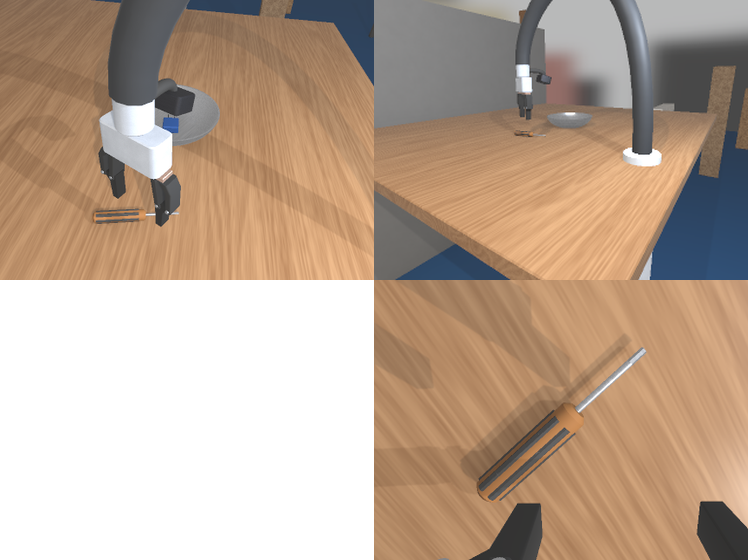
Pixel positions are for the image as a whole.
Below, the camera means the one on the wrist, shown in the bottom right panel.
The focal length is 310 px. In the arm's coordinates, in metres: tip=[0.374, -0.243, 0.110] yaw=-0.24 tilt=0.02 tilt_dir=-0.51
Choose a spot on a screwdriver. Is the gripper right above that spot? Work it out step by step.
Screwdriver: pixel (541, 442)
Where the gripper would land: (609, 455)
Offset right in the image ≈ -0.038 m
Offset up in the image ≈ 0.014 m
Image right, in the arm's axes = (cos(yaw), sin(yaw)) = (cos(-0.24), sin(-0.24)) = (0.971, -0.238)
Image up, in the arm's axes = (-sin(yaw), cos(yaw)) = (0.238, 0.971)
Move = offset right × image right + offset up × image up = -0.038 × (0.971, -0.238) + 0.014 × (0.238, 0.971) = (-0.034, 0.023) m
New position = tip + move = (0.374, -0.243) + (-0.034, 0.023) = (0.340, -0.220) m
Length of the move = √((-0.034)² + 0.023²) = 0.041 m
Lined up (within 0.02 m)? 0.041 ≥ 0.02, so no
